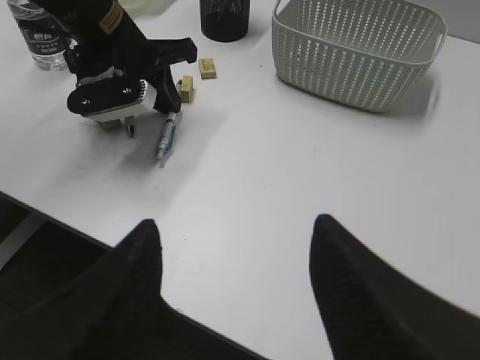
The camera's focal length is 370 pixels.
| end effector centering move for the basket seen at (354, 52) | right 14 cm / up 2 cm |
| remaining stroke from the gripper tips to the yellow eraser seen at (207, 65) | 44 cm |
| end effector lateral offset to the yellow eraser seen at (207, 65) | left 4 cm |
